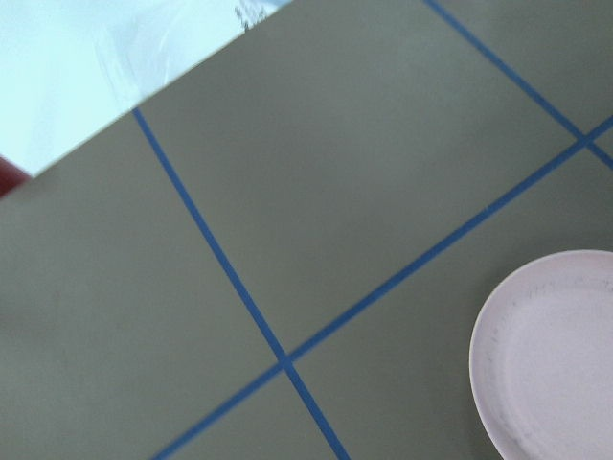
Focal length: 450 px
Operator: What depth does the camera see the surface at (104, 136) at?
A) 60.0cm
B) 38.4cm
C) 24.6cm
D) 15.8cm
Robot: A
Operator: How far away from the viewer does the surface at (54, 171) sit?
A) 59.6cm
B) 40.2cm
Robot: A
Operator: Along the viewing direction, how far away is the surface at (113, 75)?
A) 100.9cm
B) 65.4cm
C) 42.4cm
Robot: B
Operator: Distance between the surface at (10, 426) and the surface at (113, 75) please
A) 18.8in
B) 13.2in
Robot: A
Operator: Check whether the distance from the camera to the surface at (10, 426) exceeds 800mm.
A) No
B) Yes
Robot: A
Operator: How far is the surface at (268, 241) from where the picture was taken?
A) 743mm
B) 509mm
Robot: B
